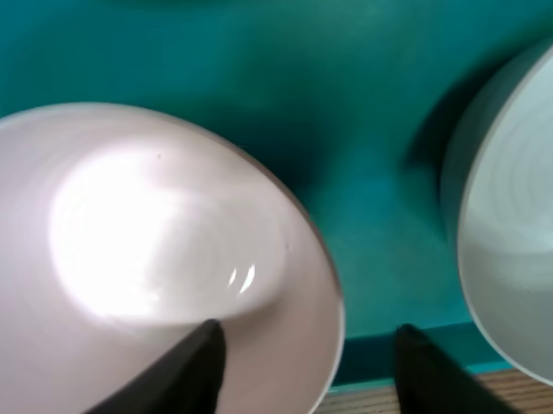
Out of pixel (75, 77) and pixel (165, 378), closest to the camera is pixel (165, 378).
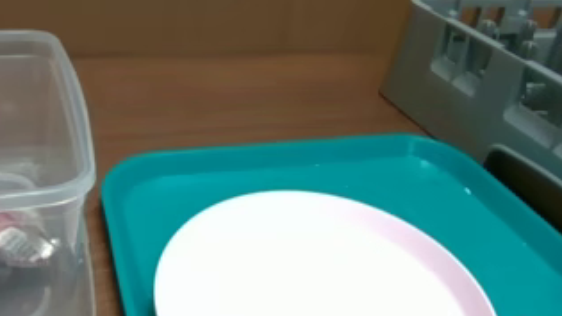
Out of pixel (528, 9) and pixel (380, 131), closest to the camera is pixel (380, 131).
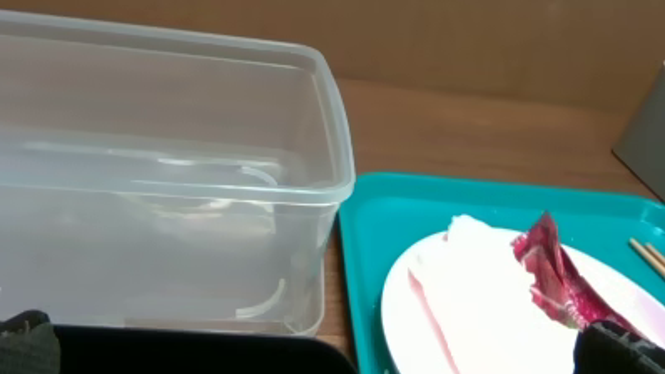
Out of pixel (547, 269) and pixel (395, 202), closest to the camera is pixel (547, 269).
